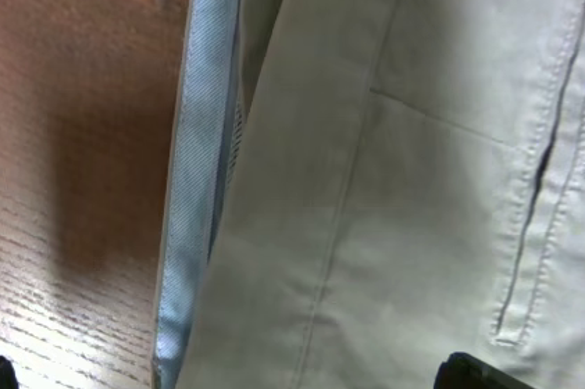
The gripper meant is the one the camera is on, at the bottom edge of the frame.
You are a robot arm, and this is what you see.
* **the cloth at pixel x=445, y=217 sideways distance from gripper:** 8.5 centimetres right
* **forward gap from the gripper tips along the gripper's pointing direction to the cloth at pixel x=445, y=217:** 8.8 centimetres
